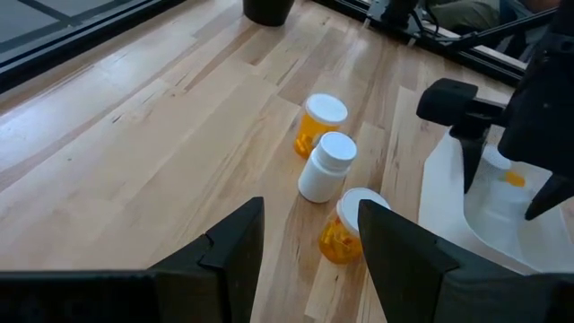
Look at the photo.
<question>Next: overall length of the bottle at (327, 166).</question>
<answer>7.6 centimeters.</answer>
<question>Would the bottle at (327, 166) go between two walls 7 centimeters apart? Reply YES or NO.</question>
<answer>YES.</answer>
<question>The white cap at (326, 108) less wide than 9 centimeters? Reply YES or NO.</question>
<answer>YES.</answer>
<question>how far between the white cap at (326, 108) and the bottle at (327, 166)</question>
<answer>7.4 centimeters.</answer>
